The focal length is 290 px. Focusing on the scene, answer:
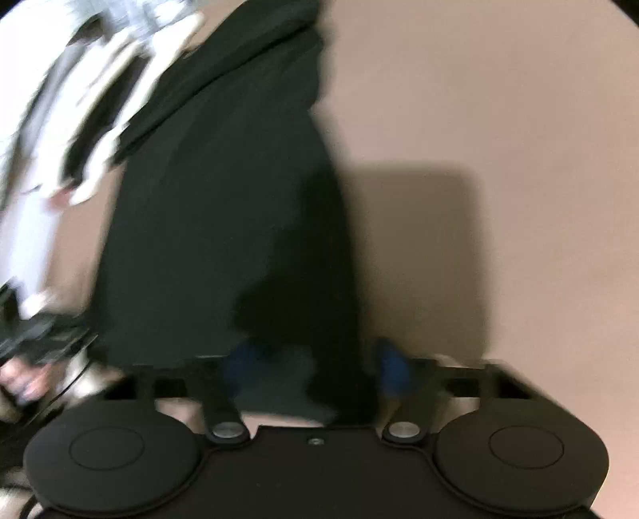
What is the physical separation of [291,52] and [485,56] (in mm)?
187

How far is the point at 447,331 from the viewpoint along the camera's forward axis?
13.6cm

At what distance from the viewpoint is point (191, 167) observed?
0.26 metres

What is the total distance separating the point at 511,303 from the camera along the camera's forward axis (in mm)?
122

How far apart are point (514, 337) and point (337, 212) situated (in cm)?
12.4

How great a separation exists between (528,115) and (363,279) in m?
0.15

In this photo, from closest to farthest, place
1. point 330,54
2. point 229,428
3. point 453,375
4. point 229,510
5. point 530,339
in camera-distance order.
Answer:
point 229,510 < point 229,428 < point 453,375 < point 530,339 < point 330,54

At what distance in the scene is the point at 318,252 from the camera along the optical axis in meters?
0.18

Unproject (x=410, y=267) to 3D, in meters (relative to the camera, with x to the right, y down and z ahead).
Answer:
(0.051, -0.005, 0.153)

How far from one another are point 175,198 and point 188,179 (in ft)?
0.08

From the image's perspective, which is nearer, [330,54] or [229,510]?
[229,510]

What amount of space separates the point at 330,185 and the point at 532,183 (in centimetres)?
12.4

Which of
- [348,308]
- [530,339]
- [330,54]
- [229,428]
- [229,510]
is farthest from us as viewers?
[330,54]

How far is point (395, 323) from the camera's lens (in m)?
0.15

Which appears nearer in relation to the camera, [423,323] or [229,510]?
[229,510]

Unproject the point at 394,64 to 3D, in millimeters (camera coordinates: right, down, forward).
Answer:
(62, -161, 180)

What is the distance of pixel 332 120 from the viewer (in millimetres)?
198

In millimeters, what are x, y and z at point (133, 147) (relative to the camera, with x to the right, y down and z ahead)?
(-273, -195, 365)

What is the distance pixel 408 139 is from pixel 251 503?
7.47 inches

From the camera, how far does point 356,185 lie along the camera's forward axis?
179mm

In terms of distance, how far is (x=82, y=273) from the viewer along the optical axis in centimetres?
40.9

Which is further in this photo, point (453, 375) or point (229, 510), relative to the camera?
point (453, 375)

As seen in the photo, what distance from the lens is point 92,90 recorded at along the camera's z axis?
38.4cm
